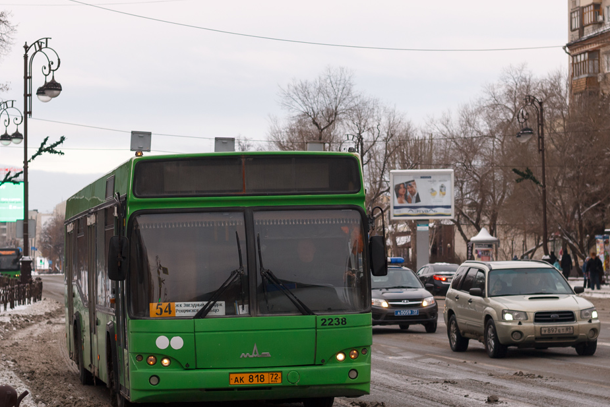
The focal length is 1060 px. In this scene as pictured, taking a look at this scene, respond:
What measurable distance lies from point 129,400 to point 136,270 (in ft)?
4.21

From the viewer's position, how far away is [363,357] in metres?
10.3

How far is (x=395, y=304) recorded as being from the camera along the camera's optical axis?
24.8 metres

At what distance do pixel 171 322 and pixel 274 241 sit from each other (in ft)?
4.12

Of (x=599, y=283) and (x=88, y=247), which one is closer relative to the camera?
(x=88, y=247)

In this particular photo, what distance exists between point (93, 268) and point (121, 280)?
3.08 meters

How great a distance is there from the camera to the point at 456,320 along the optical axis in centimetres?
1953

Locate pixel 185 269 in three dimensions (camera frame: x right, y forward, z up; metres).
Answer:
(-1.14, 10.08, -0.63)

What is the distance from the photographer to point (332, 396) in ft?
34.0

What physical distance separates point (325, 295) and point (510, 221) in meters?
60.4

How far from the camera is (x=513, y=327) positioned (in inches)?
684

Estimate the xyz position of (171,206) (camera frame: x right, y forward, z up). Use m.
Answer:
(-1.31, 10.31, -0.03)

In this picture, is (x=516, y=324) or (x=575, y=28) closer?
(x=516, y=324)

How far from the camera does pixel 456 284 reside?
67.0 feet

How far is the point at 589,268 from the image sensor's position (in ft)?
151

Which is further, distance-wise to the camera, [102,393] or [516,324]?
[516,324]

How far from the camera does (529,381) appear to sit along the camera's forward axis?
1390 cm

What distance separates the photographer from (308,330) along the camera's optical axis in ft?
33.0

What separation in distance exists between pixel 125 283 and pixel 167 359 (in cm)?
91

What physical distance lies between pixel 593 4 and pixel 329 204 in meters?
67.5

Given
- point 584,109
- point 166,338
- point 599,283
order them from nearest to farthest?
point 166,338, point 599,283, point 584,109

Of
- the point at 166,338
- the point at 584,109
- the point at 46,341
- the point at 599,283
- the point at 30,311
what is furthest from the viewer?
the point at 584,109

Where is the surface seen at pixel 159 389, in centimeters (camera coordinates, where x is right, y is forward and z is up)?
(-137, 996, -176)
